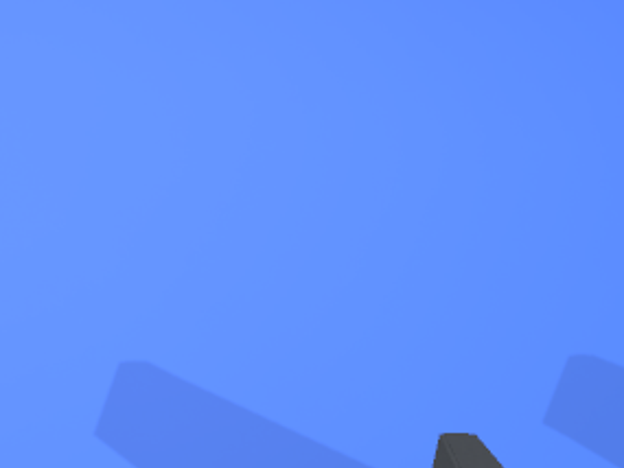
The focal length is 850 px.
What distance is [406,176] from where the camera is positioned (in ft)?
0.592

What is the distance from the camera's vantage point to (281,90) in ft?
0.563

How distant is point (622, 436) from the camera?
0.198 metres

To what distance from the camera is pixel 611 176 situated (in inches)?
7.67

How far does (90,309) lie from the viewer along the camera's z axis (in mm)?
161

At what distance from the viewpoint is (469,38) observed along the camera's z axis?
18.4 centimetres
